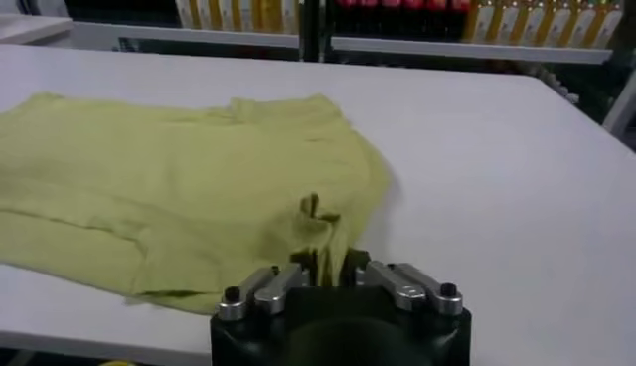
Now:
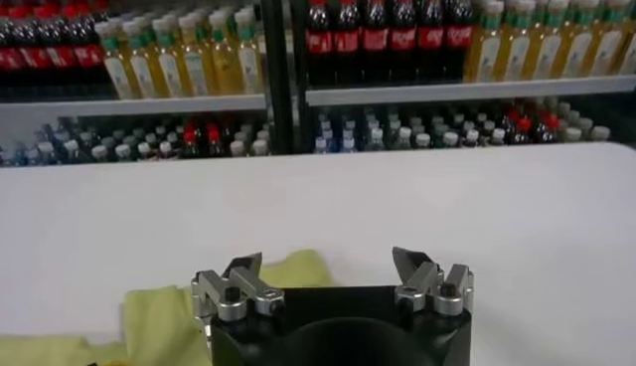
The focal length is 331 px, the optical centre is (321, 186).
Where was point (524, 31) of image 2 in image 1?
[515, 2]
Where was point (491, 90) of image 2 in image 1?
[482, 50]
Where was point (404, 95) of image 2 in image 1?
[410, 48]
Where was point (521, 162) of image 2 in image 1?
[463, 80]
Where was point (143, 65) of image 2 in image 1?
[205, 0]
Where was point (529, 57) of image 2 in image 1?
[517, 25]
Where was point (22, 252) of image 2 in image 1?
[164, 88]
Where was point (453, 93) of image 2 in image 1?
[450, 50]
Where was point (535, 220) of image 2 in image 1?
[453, 103]
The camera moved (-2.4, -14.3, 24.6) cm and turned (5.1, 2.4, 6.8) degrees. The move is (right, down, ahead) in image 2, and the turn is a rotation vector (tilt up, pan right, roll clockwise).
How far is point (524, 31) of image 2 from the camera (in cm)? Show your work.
Match in image 1: (515, 2)
Lens distortion: small
Without the rotation = (515, 2) rotated by (-5.1, -2.4, -6.8) degrees = (469, 23)
Shift in x = 469 - 524 = -55 px
Pixels from centre = 469 - 321 = 148 px
Depth = (focal length × move right - pixels from centre × move ahead) / shift = (331 × (-2.4) - 148 × 24.6) / (-55) = (-794.4 - 3640.8) / (-55) = -4435.2 / (-55) = 80.6 cm
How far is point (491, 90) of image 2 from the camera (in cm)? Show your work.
Match in image 1: (482, 50)
Lens distortion: small
Without the rotation = (482, 50) rotated by (-5.1, -2.4, -6.8) degrees = (446, 69)
Shift in x = 446 - 491 = -45 px
Pixels from centre = 446 - 321 = 125 px
Depth = (focal length × move right - pixels from centre × move ahead) / shift = (331 × (-2.4) - 125 × 24.6) / (-45) = (-794.4 - 3075) / (-45) = -3869.4 / (-45) = 86.0 cm
